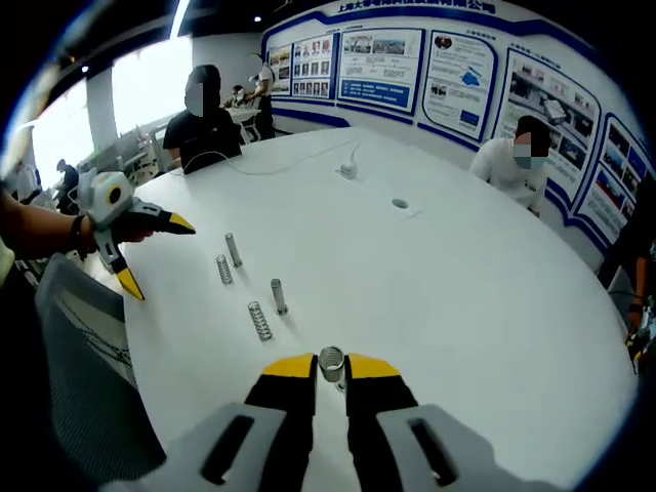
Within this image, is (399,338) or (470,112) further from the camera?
(470,112)

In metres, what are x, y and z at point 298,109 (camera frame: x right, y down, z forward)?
(-0.567, -2.467, 3.097)

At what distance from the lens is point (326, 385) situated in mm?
204

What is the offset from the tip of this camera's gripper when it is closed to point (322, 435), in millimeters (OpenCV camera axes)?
(-14, 125, 37)

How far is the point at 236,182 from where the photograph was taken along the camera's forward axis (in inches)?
20.52

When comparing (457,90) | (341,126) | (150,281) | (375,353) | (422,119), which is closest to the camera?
(375,353)

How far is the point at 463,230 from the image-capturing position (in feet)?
1.43

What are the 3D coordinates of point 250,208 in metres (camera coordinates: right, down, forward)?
(-0.174, -0.095, 0.435)

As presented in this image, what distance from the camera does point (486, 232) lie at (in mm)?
444

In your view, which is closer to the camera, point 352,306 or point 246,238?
point 352,306

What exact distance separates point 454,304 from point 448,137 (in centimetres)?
205.9

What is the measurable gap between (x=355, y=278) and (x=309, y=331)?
0.354 feet

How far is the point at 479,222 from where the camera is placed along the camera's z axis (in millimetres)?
471

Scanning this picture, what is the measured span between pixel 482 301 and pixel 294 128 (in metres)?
4.07

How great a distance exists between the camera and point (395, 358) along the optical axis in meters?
0.23

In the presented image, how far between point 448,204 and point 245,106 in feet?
8.21

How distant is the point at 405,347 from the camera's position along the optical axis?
240 mm

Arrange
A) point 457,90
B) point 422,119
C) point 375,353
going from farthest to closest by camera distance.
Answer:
point 422,119 → point 457,90 → point 375,353

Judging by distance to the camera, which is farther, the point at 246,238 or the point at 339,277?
the point at 246,238

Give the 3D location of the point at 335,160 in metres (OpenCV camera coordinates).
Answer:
(0.013, -0.302, 0.662)

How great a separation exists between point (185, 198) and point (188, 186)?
0.270ft

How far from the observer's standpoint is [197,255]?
0.33 metres

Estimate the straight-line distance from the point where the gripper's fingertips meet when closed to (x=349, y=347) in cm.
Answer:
12.6

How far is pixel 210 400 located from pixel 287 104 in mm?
4267

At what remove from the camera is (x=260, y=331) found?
0.800 feet

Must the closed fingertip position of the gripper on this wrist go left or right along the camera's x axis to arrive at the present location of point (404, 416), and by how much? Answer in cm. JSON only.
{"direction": "right", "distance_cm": 1.8}

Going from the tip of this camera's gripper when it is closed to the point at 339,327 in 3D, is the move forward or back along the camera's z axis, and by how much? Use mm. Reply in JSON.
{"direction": "forward", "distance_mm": 134}
